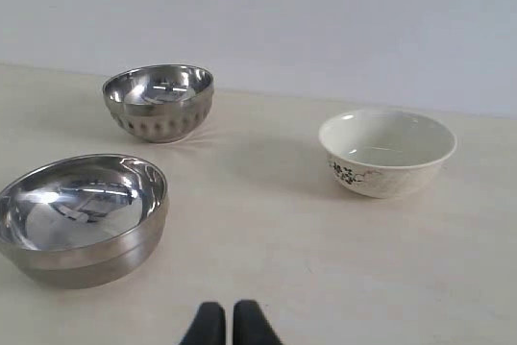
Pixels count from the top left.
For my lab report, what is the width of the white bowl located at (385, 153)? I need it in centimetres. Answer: Around 10.8 centimetres across.
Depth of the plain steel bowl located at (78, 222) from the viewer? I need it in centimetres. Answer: Estimated at 42.3 centimetres.
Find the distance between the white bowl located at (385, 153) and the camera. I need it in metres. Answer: It's roughly 0.515 metres from the lens.
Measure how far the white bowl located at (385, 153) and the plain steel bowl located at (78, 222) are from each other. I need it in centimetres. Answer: About 32.5 centimetres.
